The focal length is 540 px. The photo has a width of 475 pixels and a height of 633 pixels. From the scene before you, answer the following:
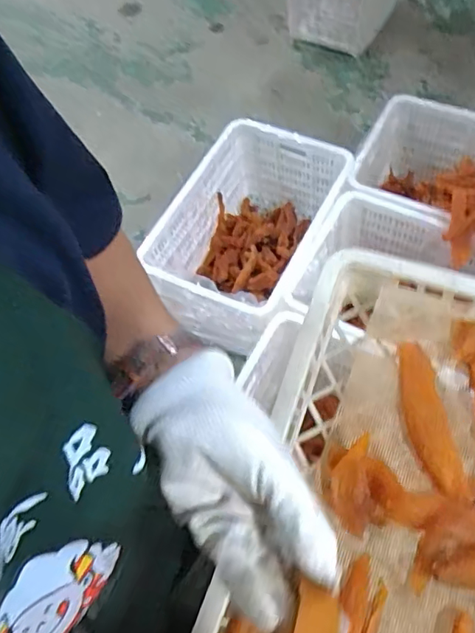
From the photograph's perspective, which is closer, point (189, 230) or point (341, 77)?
point (189, 230)

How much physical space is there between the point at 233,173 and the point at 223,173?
0.203 ft

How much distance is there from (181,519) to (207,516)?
0.020 metres

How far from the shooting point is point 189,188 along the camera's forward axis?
1.373m

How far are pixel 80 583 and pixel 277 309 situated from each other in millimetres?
922

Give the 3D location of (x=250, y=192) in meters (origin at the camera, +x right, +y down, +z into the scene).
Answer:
(0.041, -0.366, 1.621)

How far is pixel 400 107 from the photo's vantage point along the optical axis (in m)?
1.470

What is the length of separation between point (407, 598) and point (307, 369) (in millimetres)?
193

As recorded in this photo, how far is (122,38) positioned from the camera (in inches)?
83.66

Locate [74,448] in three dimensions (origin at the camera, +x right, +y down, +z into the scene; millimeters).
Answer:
(-74, 61, 250)

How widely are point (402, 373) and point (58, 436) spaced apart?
316 millimetres

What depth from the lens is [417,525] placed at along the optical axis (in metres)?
0.412

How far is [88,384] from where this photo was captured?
269mm

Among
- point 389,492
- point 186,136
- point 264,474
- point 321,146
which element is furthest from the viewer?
point 186,136

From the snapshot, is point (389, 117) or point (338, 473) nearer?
point (338, 473)

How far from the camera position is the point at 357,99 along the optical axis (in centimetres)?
181.9

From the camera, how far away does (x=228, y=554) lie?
0.946ft

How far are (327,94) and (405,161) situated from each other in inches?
19.20

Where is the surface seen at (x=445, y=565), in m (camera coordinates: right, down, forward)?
(0.155, 0.186, 0.387)

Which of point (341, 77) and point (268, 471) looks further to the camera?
point (341, 77)

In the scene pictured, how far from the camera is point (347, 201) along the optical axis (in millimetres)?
1324

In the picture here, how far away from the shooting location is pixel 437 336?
46.0cm

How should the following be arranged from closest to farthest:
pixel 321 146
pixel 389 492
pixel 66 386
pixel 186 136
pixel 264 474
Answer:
1. pixel 66 386
2. pixel 264 474
3. pixel 389 492
4. pixel 321 146
5. pixel 186 136
